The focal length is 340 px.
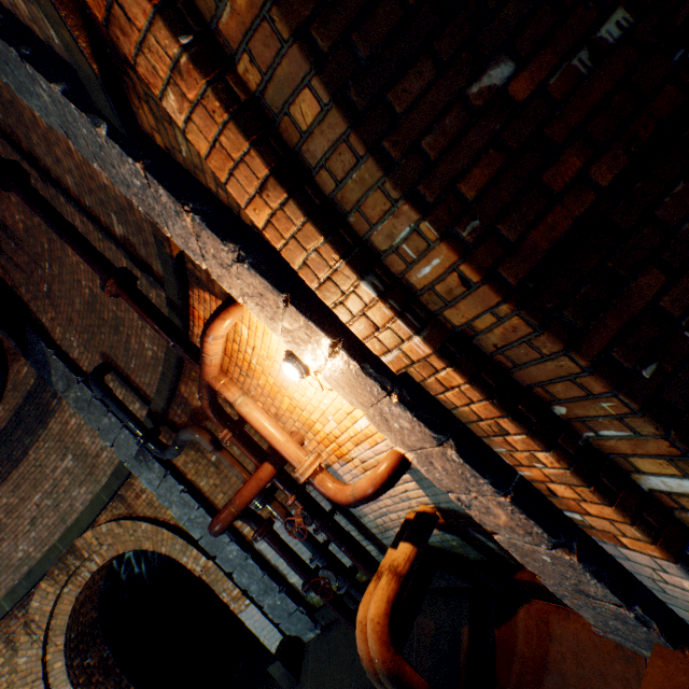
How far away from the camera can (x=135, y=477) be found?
6457mm

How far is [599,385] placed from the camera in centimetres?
107

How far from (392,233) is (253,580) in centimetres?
651

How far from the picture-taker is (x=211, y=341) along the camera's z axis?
124 inches

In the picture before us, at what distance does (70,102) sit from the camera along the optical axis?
209 cm

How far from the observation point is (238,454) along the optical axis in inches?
206

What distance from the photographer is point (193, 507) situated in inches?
230

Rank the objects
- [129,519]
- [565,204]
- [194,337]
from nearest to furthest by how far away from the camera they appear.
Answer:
[565,204] < [194,337] < [129,519]

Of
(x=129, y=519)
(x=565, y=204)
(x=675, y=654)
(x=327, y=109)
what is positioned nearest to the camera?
(x=327, y=109)

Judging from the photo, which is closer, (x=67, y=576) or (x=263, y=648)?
(x=67, y=576)

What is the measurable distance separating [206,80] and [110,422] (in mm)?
6637

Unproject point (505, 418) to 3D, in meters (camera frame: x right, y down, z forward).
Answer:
(0.61, 0.28, 1.32)

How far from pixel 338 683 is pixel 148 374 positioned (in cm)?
519

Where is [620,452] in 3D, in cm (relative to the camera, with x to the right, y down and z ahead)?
(99, 39, 124)

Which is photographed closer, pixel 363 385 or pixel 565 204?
pixel 565 204

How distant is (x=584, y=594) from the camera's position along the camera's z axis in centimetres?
189

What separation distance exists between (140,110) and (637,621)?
371 cm

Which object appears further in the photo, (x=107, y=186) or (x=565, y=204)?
(x=107, y=186)

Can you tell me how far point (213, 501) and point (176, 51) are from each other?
6303 mm

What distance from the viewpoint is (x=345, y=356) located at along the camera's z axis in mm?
1889

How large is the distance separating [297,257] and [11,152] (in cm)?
574

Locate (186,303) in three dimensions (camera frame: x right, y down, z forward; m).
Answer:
(-1.76, -0.46, 3.85)

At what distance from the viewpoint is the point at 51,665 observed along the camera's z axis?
6.45m
